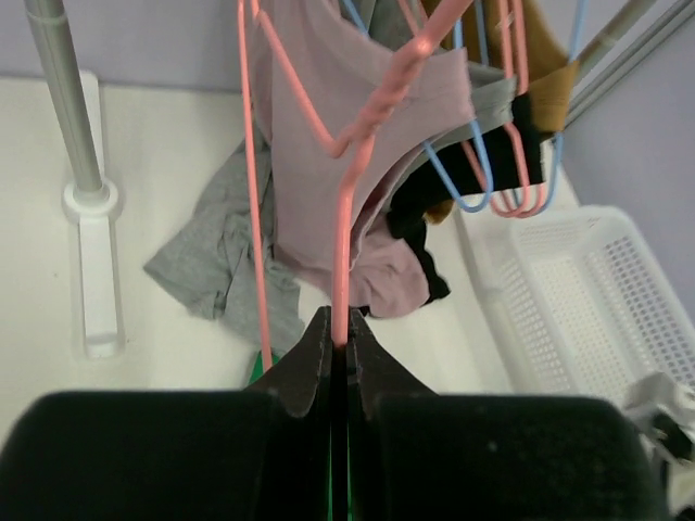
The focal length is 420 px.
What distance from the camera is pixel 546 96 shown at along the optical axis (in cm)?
30.6

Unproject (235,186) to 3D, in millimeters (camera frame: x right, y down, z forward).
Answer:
(-149, -103, 553)

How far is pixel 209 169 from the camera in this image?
1.883 ft

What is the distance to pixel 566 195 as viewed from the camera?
2.702 feet

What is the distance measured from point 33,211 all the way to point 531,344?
0.649 metres

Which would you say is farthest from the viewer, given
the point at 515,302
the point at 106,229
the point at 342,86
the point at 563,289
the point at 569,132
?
the point at 569,132

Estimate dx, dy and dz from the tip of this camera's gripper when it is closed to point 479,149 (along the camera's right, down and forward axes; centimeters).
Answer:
(9.8, -10.4, 16.0)

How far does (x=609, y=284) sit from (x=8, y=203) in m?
0.859

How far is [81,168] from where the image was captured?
16.75 inches

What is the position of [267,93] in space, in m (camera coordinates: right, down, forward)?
(-0.096, -0.201, 0.496)

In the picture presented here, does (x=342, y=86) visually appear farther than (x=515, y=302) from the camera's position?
No

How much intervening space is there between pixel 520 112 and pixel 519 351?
425mm

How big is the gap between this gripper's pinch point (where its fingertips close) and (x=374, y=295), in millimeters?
417

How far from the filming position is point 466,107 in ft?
0.834

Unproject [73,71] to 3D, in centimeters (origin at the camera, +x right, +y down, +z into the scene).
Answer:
(-21.5, -15.1, 32.6)

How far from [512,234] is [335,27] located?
1.221ft

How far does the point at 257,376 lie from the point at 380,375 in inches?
16.01

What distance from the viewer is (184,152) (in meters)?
0.572

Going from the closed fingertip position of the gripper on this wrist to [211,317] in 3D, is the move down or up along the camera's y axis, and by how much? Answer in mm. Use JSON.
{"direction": "down", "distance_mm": 41}

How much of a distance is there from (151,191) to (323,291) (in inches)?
9.92

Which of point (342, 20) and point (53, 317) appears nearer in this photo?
point (342, 20)

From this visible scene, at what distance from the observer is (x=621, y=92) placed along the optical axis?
2.648 feet

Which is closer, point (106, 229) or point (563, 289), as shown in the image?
point (106, 229)

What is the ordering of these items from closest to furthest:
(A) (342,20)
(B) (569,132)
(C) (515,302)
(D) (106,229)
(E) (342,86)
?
(A) (342,20), (E) (342,86), (D) (106,229), (C) (515,302), (B) (569,132)

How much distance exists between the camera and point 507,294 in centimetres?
61.7

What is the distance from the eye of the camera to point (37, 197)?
483 millimetres

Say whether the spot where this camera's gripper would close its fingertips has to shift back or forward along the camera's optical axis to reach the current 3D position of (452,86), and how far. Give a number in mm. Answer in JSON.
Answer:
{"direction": "forward", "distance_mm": 106}
